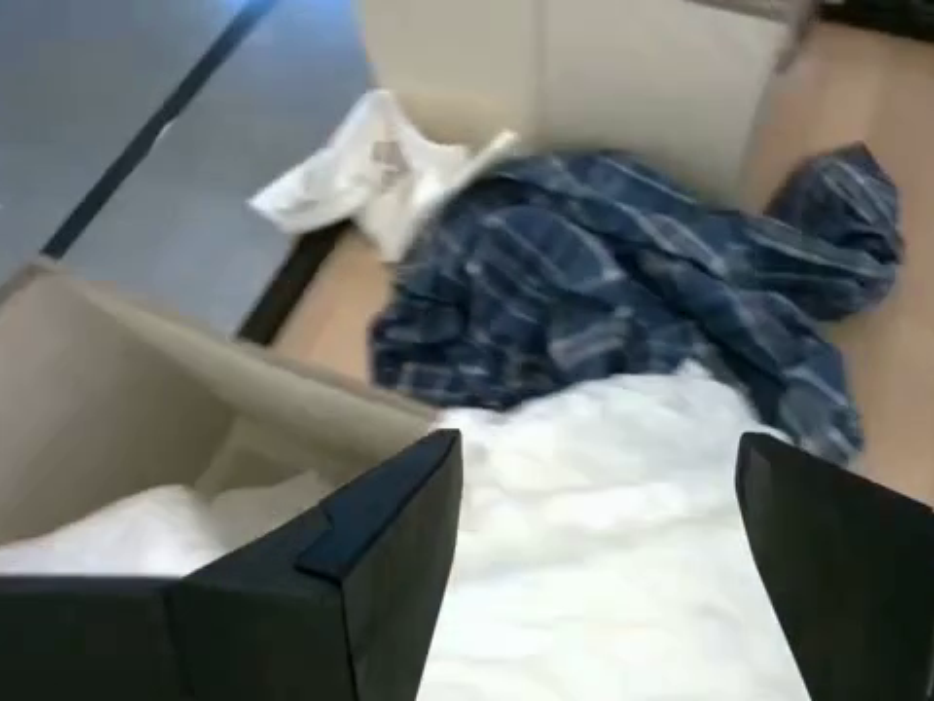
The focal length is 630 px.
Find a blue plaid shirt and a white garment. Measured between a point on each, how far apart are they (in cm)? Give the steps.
Blue plaid shirt: pixel (580, 279), depth ≈ 38.7 cm
White garment: pixel (380, 178), depth ≈ 49.5 cm
Difference in the image plane ≈ 17.5 cm
Depth difference = 49.5 - 38.7 = 10.8 cm
Total distance = sqrt(difference in the image plane^2 + depth difference^2) = sqrt(17.5^2 + 10.8^2) = 20.6 cm
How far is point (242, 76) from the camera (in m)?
1.876
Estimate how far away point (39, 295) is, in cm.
28.9
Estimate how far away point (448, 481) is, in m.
0.098
